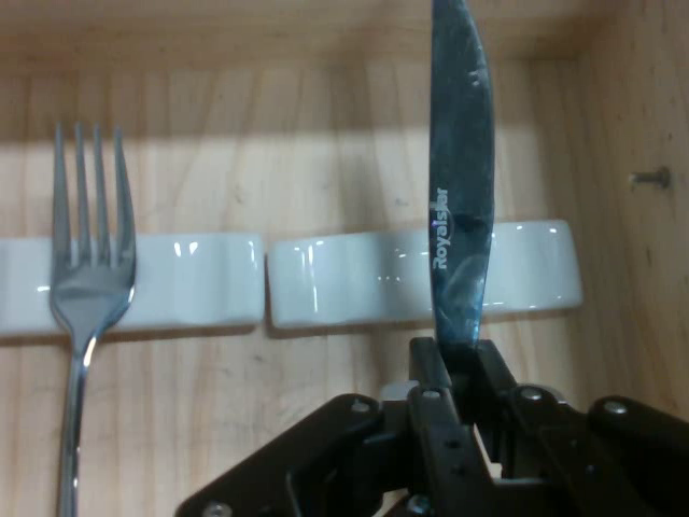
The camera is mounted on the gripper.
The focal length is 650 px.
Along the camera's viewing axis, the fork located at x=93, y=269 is 228mm out.
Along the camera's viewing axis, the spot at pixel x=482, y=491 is 98mm out.
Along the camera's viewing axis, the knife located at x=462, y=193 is 174mm out.
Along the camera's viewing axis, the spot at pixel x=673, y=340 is 223mm out.
